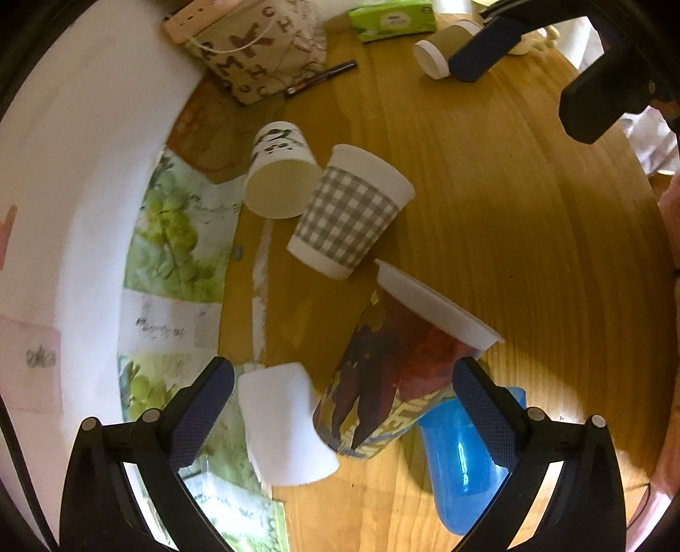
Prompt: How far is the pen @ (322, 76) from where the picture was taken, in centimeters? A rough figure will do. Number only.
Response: 28

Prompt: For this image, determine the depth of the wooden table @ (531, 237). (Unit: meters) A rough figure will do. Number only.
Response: 0.17

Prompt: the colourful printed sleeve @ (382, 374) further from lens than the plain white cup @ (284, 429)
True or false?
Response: false

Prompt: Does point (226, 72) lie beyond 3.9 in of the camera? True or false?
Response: true

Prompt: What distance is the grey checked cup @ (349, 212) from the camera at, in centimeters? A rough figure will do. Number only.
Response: 16

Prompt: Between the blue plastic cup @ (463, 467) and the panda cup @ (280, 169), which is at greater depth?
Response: panda cup

